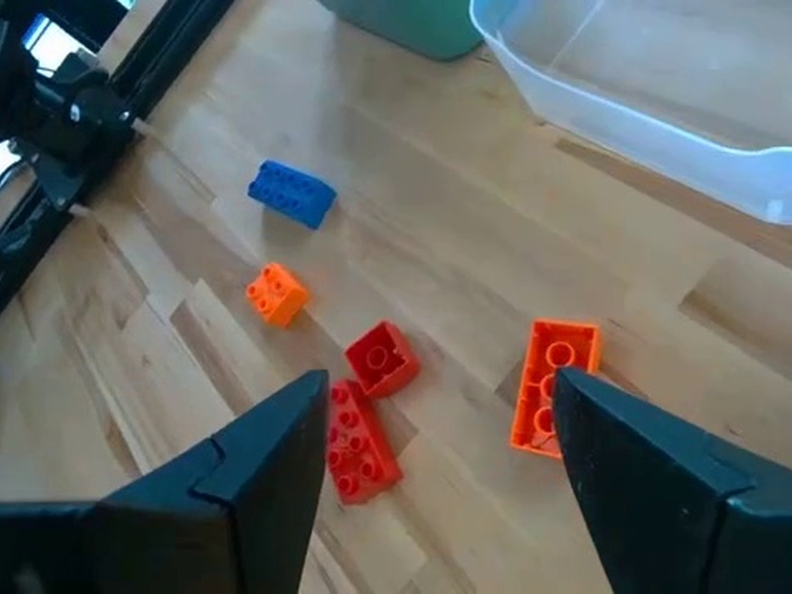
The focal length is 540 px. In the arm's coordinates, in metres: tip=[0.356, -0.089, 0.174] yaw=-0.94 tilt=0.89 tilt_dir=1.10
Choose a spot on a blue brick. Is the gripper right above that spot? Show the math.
Blue brick: at (291, 192)
Going straight down, the gripper lands at: (606, 470)
Error right in the image ≈ -0.184 m
Error up in the image ≈ 0.200 m
Image right, in the arm's axes = (cos(yaw), sin(yaw)) = (cos(-0.94), sin(-0.94)) = (0.590, -0.808)
Image up, in the arm's axes = (-sin(yaw), cos(yaw)) = (0.808, 0.590)
Move = error right × image right + error up × image up = -0.184 × (0.590, -0.808) + 0.200 × (0.808, 0.590) = (0.053, 0.267) m
Goal = tip + move = (0.356, -0.089) + (0.053, 0.267) = (0.409, 0.178) m
Distance to move = √(0.053² + 0.267²) = 0.272 m
Lined up (within 0.02 m)? 0.272 ≥ 0.02, so no
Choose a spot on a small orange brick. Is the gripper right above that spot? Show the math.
Small orange brick: at (276, 296)
Going straight down, the gripper lands at: (606, 470)
Error right in the image ≈ -0.192 m
Error up in the image ≈ 0.120 m
Image right, in the arm's axes = (cos(yaw), sin(yaw)) = (cos(-0.94), sin(-0.94)) = (0.590, -0.808)
Image up, in the arm's axes = (-sin(yaw), cos(yaw)) = (0.808, 0.590)
Move = error right × image right + error up × image up = -0.192 × (0.590, -0.808) + 0.120 × (0.808, 0.590) = (-0.016, 0.226) m
Goal = tip + move = (0.356, -0.089) + (-0.016, 0.226) = (0.340, 0.137) m
Distance to move = √((-0.016)² + 0.226²) = 0.227 m
Lined up (within 0.02 m)? 0.227 ≥ 0.02, so no
